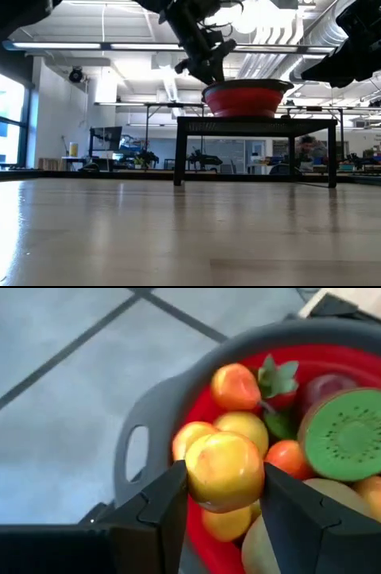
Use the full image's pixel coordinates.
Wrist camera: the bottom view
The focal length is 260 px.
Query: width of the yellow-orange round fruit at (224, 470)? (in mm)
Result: 27 mm
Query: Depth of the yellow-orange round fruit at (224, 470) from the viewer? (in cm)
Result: 9.0 cm
